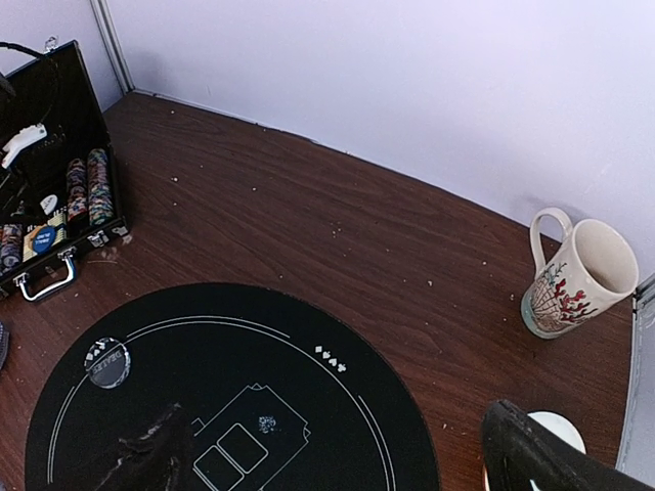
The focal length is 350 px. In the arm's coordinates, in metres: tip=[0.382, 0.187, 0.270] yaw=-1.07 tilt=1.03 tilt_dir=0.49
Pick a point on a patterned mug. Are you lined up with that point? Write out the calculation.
Patterned mug: at (583, 286)
Spot straight below the gripper: (331, 451)
Gap right in the image ~ 0.242 m
Gap up in the image ~ 0.113 m
Image right, in the arm's axes = (cos(yaw), sin(yaw)) = (cos(-1.07), sin(-1.07)) = (0.480, -0.877)
Image up, in the arm's axes = (-sin(yaw), cos(yaw)) = (0.877, 0.480)
Move = gap right * image right + gap up * image up = 0.242 * (0.480, -0.877) + 0.113 * (0.877, 0.480) = (0.215, -0.158) m
Target = tip + move = (0.382, 0.187) + (0.215, -0.158) = (0.597, 0.029) m
Distance to move = sqrt(0.215**2 + (-0.158)**2) = 0.267 m
Lined up (within 0.02 m)? 0.267 >= 0.02, so no
